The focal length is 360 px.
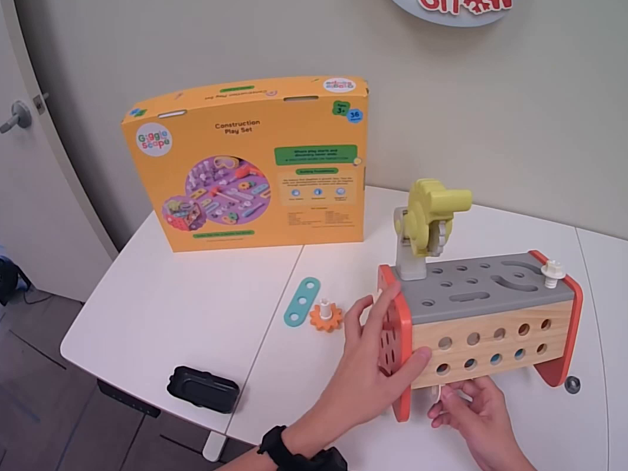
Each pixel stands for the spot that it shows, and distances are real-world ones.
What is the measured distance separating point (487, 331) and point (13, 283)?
2262 millimetres

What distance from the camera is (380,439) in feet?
1.426

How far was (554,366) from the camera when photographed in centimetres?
43.2

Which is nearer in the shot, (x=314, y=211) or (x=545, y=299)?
(x=545, y=299)

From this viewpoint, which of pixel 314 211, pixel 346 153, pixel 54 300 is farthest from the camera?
pixel 54 300

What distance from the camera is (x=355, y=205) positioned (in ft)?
2.112

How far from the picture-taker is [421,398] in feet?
1.535

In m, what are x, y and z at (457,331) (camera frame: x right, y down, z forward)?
(0.158, 0.105, 0.369)

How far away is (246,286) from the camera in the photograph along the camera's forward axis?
2.123 ft

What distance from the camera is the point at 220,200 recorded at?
25.28 inches

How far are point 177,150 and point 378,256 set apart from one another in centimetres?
41.1

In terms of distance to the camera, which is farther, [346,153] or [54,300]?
[54,300]

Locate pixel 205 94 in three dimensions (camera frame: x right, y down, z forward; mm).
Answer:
(-171, -224, 525)

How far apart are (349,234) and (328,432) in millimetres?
418

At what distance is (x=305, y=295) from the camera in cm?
62.6

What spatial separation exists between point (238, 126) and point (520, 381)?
599 mm

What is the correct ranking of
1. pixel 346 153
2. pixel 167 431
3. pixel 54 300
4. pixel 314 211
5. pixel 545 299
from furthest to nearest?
pixel 54 300
pixel 167 431
pixel 314 211
pixel 346 153
pixel 545 299

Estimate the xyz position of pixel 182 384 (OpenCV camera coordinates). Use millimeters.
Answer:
(-206, 225, 501)

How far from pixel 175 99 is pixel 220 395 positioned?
18.33 inches

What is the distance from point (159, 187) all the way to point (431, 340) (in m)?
0.521

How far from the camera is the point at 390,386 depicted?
0.349m

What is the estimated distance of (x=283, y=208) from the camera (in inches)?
25.88

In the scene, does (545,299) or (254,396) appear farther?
(254,396)
